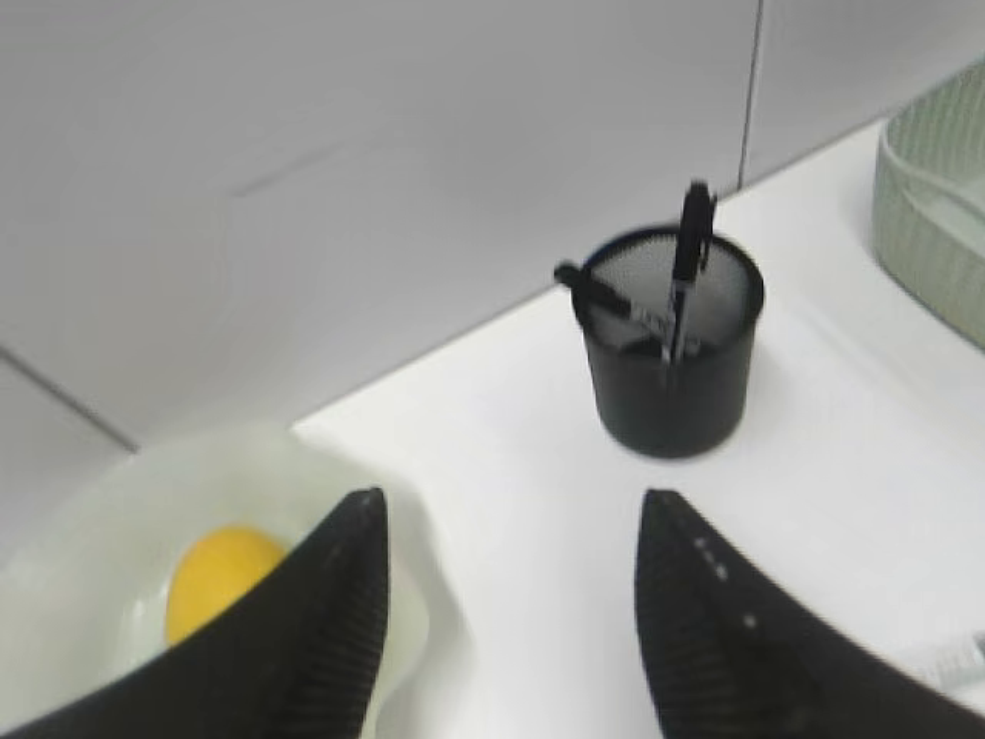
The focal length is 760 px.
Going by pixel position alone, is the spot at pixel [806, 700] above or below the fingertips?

Below

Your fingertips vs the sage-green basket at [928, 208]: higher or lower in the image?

Lower

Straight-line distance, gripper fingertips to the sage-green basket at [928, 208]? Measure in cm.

Approx. 33.0 cm

